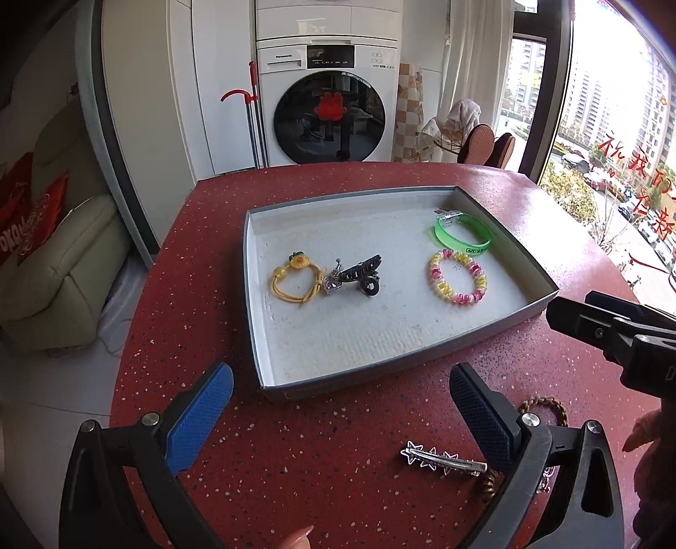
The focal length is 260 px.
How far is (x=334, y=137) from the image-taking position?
1043 mm

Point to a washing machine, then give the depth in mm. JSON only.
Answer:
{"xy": [327, 93], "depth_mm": 874}

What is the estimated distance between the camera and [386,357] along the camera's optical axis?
0.656 feet

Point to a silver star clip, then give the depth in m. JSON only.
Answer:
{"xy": [439, 458], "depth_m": 0.142}

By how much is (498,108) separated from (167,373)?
4.433 feet

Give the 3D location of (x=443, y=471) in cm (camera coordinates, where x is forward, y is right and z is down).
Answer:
(14.0, 7.2, 12.8)

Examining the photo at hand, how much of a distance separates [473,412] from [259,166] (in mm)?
1035

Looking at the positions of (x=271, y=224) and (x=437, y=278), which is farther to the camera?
(x=271, y=224)

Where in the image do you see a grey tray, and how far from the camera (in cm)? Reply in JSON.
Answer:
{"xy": [251, 294], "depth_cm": 21.3}

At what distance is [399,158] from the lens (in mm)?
1252

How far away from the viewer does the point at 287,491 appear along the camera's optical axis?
133 millimetres

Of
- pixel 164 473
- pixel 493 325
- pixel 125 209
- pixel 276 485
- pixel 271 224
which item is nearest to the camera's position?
pixel 164 473

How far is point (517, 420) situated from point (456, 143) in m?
1.095

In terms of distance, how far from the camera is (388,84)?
884mm

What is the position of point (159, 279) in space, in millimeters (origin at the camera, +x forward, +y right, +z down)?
(260, -219, -11)

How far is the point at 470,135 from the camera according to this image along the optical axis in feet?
2.392

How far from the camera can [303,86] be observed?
2.727 feet

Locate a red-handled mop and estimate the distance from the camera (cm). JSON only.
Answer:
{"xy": [253, 114], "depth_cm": 73.0}

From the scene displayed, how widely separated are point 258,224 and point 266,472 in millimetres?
257

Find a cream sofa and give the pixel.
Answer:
(63,270)

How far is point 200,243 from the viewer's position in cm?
30.5

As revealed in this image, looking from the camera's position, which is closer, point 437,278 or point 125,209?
point 437,278

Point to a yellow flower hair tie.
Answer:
(298, 261)
